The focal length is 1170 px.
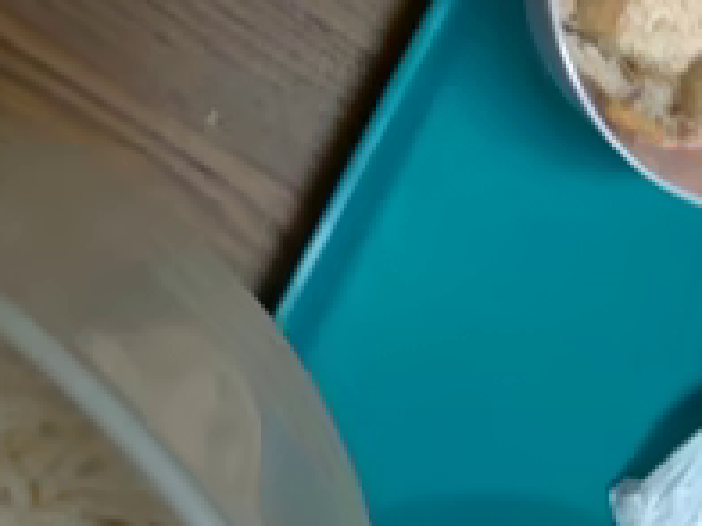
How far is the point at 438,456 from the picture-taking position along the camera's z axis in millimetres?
322

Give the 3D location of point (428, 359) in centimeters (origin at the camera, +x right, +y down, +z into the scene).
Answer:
(2.1, 2.7, 31.6)

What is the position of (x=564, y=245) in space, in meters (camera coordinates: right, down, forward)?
(0.058, -0.005, 0.318)

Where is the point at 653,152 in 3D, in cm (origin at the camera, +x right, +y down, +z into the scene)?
(7.7, -2.8, 29.8)

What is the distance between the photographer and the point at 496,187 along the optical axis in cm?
31.1

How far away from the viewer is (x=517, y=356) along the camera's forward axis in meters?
0.322

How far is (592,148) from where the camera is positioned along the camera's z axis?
314mm

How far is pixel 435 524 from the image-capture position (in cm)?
32.5

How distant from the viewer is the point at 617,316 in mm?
327

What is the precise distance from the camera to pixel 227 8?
289 mm

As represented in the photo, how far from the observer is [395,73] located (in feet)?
0.989

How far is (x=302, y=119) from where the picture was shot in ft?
0.978

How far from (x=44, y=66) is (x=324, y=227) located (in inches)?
3.02
